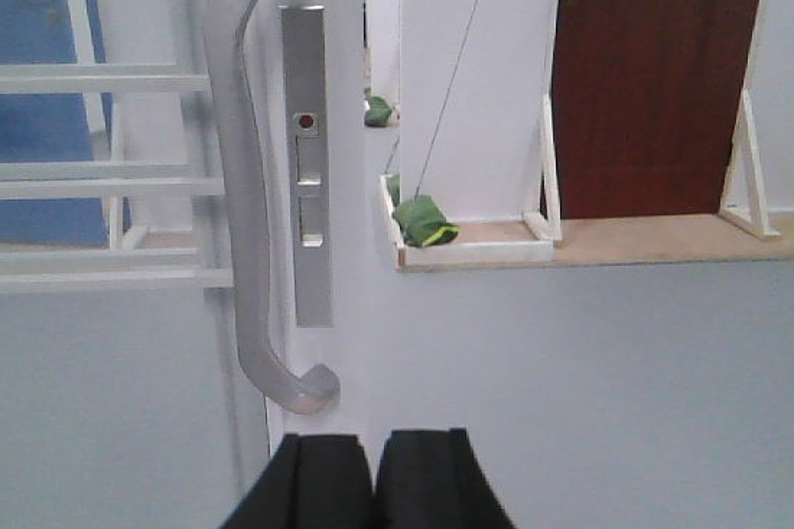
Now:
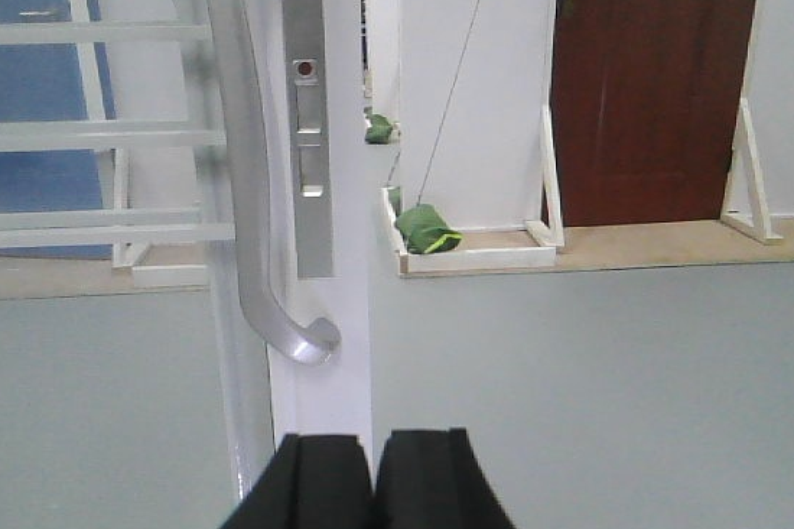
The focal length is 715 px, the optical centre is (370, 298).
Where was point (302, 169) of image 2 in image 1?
[302, 219]
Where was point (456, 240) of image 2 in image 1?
[454, 233]
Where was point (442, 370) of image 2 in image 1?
[438, 368]
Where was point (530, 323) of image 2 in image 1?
[527, 319]
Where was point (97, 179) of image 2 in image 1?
[92, 225]
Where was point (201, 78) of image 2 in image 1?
[200, 124]
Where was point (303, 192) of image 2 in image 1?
[303, 242]
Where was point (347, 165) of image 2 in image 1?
[348, 217]
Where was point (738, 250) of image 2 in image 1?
[736, 246]
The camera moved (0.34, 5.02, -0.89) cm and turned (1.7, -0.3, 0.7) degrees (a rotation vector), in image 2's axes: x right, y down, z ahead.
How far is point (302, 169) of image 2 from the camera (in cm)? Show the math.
In image 1: (302, 219)
Lens distortion: small
With the camera's turn undone = (302, 219) rotated by (-1.7, 0.3, -0.7) degrees = (305, 241)
Disparity in y = 241 - 169 = 72 px
Pixels from centre = 241 - 298 = -57 px
Depth = (focal length · move down - pixels from centre · move ahead) / disparity = (715 · 5.02 - (-57) · (-0.89)) / 72 = (3589.3 - 50.73) / 72 = 3538.57 / 72 = 49.1 cm
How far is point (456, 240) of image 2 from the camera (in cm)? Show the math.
In image 1: (454, 233)
Lens distortion: small
With the camera's turn undone = (454, 233) rotated by (-1.7, 0.3, -0.7) degrees = (457, 253)
Disparity in y = 253 - 240 = 13 px
Pixels from centre = 253 - 298 = -45 px
Depth = (focal length · move down - pixels from centre · move ahead) / disparity = (715 · 5.02 - (-45) · (-0.89)) / 13 = (3589.3 - 40.05) / 13 = 3549.25 / 13 = 273.0 cm
